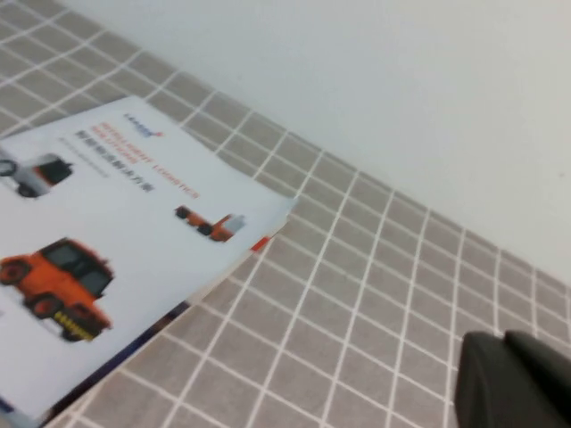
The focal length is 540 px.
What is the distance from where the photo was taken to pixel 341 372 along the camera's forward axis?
1.382 ft

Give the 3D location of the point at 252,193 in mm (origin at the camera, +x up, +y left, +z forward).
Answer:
(31, 31, 523)

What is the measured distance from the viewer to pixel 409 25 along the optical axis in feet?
1.75

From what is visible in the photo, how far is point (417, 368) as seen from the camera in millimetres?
459

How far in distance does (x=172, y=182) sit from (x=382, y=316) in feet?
0.74

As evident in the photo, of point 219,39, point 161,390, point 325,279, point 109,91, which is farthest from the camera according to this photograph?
point 219,39

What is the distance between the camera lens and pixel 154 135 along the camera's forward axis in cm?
52.7

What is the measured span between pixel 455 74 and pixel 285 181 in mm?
202

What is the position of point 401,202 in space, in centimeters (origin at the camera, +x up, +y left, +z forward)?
(2.7, -13.9, 63.8)

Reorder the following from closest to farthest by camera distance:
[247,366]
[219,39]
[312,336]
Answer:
[247,366] → [312,336] → [219,39]

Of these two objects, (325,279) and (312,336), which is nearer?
(312,336)

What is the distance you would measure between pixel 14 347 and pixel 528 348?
304 millimetres

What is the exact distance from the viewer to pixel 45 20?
60.7 cm

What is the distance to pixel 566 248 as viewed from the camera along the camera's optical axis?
626 mm

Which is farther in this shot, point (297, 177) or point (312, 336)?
point (297, 177)

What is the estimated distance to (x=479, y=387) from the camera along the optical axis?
0.335 feet

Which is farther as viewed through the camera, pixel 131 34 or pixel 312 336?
pixel 131 34

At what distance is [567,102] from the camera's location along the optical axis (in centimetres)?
53.0

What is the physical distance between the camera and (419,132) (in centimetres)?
59.8

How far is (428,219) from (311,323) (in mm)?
255

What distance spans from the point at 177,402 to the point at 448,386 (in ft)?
0.77

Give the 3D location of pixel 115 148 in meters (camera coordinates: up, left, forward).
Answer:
(0.070, 0.152, 0.491)

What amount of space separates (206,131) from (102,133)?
0.12m
